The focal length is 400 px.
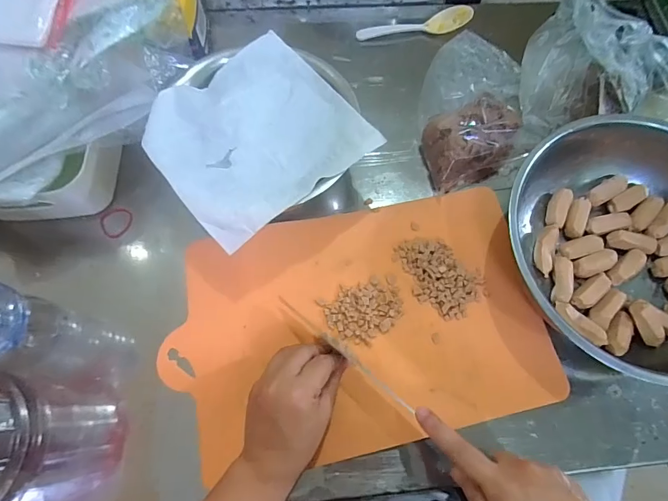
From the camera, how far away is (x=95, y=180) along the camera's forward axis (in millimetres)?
431

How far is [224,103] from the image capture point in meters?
0.413

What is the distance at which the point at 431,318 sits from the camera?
0.405 m

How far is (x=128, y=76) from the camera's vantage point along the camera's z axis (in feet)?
1.349

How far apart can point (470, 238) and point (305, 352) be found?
0.219 m

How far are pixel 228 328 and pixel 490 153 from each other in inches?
13.37

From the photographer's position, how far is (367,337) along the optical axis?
39.9 cm

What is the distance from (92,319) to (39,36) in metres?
0.343

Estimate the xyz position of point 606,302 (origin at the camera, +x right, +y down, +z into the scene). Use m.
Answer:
(0.278, 0.053, 0.388)

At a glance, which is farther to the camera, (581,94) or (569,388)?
(581,94)

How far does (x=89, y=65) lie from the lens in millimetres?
375

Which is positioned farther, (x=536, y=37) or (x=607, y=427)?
(x=536, y=37)

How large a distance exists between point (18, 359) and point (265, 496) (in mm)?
276

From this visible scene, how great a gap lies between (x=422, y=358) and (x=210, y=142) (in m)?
0.294

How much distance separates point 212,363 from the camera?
0.396m

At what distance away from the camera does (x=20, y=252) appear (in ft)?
1.680

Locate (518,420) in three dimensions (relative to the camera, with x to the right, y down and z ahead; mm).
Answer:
(176, 162, 368)

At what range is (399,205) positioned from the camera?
45.1 centimetres

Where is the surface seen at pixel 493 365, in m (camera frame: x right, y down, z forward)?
(0.157, 0.113, 0.383)

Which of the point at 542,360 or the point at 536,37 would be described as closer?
the point at 542,360

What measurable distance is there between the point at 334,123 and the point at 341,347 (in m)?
0.222
